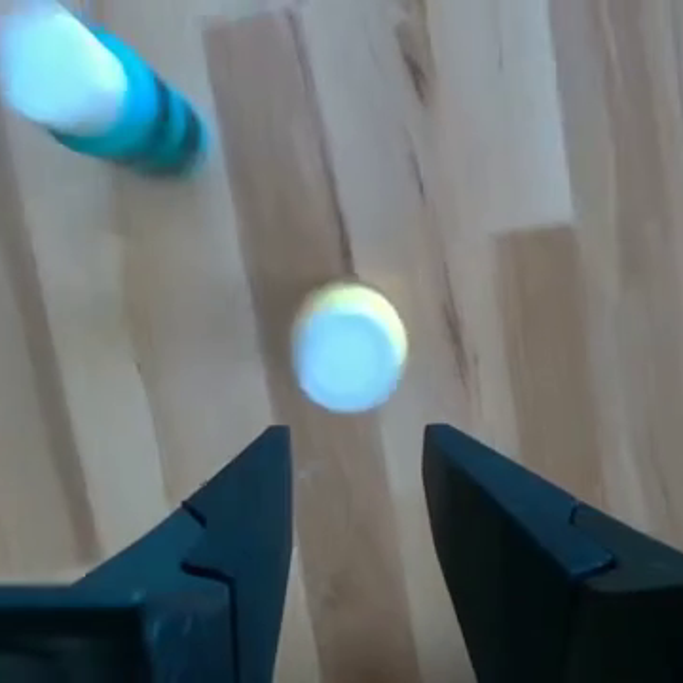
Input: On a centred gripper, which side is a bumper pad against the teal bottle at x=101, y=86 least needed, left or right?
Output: right
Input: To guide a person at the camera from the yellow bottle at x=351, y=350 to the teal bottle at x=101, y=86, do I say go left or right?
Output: left
